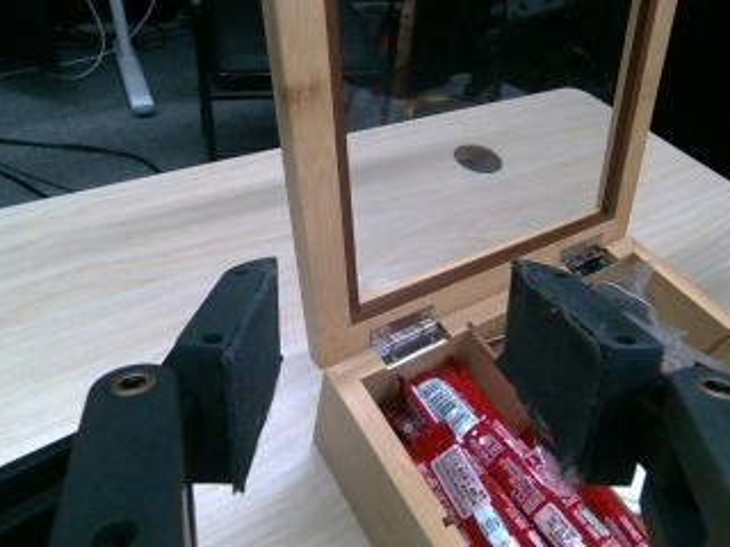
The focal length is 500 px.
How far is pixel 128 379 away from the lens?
7.1 cm

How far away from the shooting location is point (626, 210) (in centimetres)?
31.6

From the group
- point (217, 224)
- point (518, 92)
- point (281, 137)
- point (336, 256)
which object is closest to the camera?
point (281, 137)

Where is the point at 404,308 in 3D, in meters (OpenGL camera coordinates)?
(0.019, -0.017, -0.242)

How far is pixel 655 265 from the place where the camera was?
309 mm

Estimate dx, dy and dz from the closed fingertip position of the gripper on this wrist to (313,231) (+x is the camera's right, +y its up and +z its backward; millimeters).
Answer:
(-27, 24, -82)

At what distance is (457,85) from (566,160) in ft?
0.326

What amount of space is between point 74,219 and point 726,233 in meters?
0.570

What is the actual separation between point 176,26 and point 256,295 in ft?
7.357

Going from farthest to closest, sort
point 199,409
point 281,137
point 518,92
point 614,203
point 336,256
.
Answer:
1. point 614,203
2. point 518,92
3. point 336,256
4. point 281,137
5. point 199,409

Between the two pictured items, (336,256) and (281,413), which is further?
(281,413)

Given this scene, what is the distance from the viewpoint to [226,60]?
1031 mm

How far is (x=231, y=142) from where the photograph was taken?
4.961 feet

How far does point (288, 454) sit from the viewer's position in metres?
0.271

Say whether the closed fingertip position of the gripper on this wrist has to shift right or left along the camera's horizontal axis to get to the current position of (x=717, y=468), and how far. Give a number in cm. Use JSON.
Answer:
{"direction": "right", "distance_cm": 3.1}

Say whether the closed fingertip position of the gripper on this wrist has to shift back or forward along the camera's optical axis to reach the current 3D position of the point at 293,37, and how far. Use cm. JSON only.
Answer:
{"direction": "forward", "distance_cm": 4.7}

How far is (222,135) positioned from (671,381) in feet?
5.262

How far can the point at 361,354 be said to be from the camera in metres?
0.234

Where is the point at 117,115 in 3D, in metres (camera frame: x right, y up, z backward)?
(-0.779, 0.498, -1.531)

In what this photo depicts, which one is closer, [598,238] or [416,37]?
[416,37]

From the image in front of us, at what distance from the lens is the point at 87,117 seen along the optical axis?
1.495m

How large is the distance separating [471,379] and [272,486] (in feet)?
0.386

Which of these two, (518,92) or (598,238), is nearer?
(518,92)

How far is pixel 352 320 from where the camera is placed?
226mm

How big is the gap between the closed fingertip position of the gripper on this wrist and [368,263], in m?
0.113

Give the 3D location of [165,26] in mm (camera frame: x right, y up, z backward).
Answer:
(-791, 980, -1932)

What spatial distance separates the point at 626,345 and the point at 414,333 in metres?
0.176
